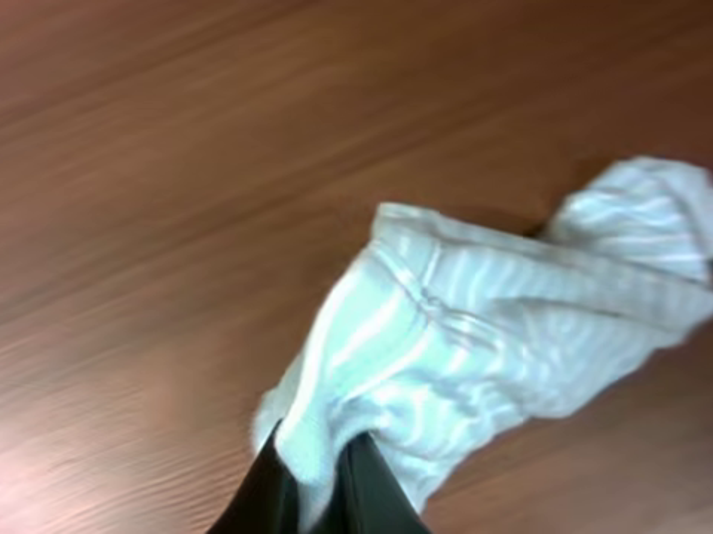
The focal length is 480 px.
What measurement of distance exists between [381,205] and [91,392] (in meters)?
0.19

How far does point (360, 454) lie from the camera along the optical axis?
75mm

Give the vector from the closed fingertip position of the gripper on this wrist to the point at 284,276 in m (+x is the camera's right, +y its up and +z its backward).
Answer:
(-0.033, 0.029, -0.165)

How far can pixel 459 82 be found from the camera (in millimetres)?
281

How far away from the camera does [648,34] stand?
11.08 inches

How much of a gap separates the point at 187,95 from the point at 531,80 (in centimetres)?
20.3

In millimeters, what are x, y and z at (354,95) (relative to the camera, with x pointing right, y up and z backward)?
(-2, 101, -283)

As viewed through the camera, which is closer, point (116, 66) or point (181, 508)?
point (181, 508)

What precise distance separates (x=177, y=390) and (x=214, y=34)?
0.717 ft

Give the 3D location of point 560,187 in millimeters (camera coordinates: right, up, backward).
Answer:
(109, 42, -263)

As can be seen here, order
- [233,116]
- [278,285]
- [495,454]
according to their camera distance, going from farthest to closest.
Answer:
[233,116]
[278,285]
[495,454]

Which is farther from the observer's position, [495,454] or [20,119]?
[20,119]

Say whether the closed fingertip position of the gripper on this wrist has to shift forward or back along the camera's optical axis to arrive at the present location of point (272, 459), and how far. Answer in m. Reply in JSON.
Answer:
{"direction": "back", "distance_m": 0.021}

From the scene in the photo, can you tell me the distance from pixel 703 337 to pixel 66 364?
0.33 m

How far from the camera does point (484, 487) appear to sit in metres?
0.23

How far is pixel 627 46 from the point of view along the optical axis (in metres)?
0.28

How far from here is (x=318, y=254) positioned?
0.857 feet

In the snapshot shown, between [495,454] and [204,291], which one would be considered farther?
[204,291]

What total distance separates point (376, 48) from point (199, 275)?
17.0 cm

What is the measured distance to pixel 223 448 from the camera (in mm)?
240

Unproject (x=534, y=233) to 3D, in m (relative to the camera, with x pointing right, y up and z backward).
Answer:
(0.093, 0.018, -0.258)

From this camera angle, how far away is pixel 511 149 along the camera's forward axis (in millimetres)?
270

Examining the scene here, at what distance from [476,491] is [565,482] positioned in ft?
0.14

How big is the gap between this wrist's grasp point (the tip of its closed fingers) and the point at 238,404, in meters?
0.16

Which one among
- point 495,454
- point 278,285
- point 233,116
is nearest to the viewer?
point 495,454

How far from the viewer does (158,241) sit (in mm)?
268

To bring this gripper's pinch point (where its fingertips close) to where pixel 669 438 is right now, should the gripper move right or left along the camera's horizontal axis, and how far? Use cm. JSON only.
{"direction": "right", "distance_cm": 15.1}
